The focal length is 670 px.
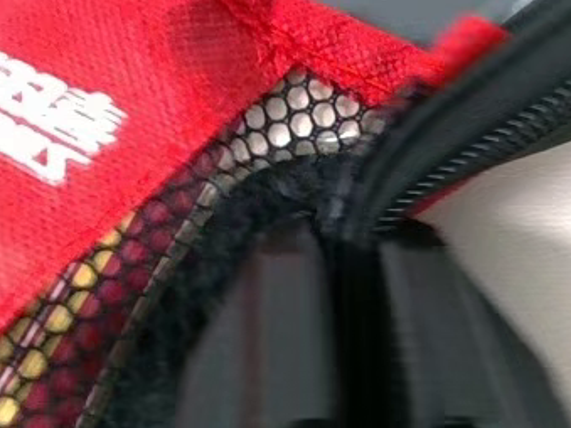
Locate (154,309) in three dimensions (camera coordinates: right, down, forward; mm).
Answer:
(-18, 13, 91)

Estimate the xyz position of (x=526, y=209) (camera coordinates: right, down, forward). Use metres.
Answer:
(0.037, -0.001, 0.103)

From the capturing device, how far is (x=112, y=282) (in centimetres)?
8.9

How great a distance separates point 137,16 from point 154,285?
0.143 feet

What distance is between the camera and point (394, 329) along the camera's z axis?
7.0 cm

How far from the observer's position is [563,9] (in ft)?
0.250

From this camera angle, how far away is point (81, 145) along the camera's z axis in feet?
0.311

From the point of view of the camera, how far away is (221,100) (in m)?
0.093

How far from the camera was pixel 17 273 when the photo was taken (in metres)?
0.086

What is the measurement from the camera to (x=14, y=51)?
4.17 inches

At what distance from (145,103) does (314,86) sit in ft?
0.081

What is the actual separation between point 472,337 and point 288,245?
0.025 meters

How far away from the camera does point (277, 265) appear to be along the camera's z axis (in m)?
0.078

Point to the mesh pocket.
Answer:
[297, 118]

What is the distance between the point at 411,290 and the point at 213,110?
0.039 meters

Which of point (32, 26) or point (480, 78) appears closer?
point (480, 78)

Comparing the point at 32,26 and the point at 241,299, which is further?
the point at 32,26
